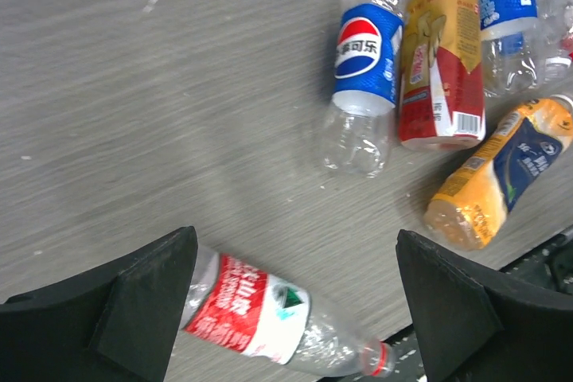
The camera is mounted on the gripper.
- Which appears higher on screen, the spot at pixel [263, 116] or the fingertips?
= the spot at pixel [263, 116]
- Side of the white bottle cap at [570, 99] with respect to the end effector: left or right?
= right
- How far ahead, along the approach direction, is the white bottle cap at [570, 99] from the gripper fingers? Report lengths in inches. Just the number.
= 9.0
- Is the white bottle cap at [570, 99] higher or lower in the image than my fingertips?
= higher
